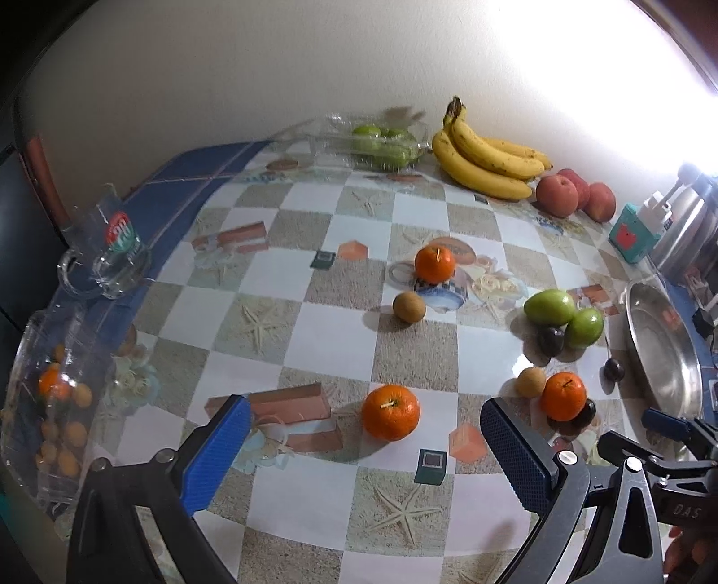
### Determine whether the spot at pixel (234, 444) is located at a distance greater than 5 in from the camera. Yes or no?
No

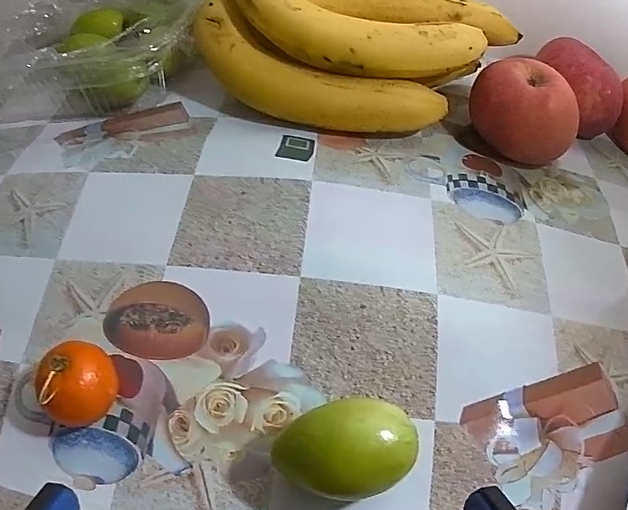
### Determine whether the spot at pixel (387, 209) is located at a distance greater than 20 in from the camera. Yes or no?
No

